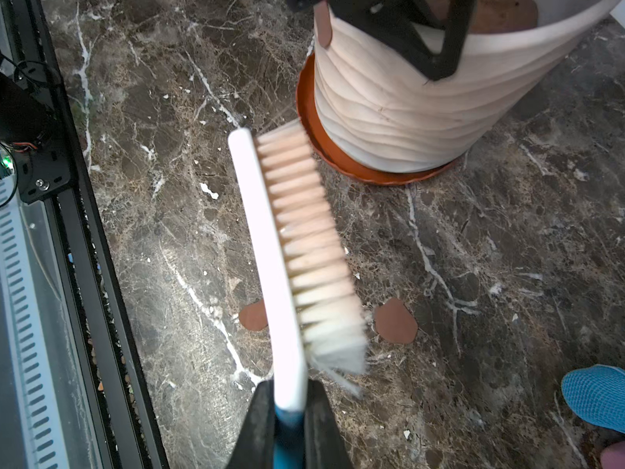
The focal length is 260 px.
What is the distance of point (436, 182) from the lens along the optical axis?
0.330m

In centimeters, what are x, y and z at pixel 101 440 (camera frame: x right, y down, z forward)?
(-22.0, 20.0, 24.6)

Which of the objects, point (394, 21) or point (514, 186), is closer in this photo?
point (394, 21)

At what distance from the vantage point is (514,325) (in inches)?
11.53

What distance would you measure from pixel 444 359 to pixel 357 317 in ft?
0.814

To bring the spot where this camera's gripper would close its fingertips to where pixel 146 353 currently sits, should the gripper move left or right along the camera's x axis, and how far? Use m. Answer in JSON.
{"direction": "left", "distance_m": 0.176}

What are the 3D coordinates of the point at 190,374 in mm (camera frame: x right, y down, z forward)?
(-132, 141, 267)

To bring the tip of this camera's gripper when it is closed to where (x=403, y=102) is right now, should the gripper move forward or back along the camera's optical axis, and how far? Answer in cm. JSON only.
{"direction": "forward", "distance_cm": 11.0}

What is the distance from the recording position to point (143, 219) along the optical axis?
0.308m

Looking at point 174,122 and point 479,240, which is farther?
point 174,122

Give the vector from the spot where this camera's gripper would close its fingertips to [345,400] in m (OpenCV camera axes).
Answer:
(0.041, 0.104, 0.175)

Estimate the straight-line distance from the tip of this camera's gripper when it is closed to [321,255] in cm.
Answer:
4.8

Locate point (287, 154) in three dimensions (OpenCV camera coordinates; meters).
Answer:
(-0.010, -0.028, 0.099)

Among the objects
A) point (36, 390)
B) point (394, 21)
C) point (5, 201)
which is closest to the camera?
point (394, 21)

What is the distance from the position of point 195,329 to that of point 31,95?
1.289 ft

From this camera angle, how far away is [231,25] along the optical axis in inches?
15.06

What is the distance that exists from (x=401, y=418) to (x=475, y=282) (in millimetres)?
154

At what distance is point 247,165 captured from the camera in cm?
9.3

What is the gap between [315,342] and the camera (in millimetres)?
83

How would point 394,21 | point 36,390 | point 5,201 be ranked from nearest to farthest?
point 394,21, point 36,390, point 5,201

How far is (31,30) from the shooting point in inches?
14.81

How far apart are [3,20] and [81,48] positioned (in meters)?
0.154

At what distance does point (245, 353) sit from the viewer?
0.275 m

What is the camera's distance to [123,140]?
33.3 cm

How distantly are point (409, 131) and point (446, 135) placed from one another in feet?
0.104

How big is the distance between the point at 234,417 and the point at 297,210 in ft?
0.848

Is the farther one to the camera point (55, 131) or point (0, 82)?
point (55, 131)
